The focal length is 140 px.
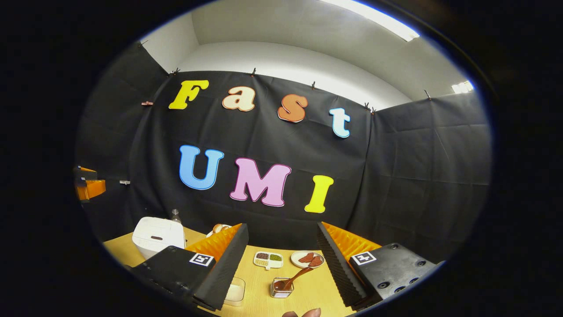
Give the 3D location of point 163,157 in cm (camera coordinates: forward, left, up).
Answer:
(72.4, 82.7, 3.4)

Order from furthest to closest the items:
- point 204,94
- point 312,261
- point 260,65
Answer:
point 260,65, point 204,94, point 312,261

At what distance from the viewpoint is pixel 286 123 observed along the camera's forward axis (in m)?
0.935

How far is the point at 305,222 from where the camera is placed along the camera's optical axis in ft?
2.925

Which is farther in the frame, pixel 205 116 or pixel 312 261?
pixel 205 116

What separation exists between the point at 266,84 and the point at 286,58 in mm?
600

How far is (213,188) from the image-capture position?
825mm

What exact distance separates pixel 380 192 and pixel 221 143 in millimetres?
1170

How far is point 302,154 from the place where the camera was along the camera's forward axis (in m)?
0.926

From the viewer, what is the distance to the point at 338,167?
0.964 meters

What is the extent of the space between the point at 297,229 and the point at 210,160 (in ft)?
2.600

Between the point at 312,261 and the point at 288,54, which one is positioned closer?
the point at 312,261

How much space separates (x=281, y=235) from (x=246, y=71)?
150.7cm

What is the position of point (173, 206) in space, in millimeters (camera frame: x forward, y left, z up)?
(740, 783, -364)

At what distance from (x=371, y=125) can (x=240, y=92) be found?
115.6 cm

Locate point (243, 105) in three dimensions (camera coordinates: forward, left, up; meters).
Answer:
(0.894, 0.277, 0.445)

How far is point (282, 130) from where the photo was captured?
0.923 m

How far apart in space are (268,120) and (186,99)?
681 mm

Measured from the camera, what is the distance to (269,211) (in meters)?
0.861

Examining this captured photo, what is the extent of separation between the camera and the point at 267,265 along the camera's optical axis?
52.8 centimetres

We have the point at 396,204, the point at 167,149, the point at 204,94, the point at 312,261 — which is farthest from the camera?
the point at 204,94

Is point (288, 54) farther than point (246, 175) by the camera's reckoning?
Yes

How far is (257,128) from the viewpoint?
895mm
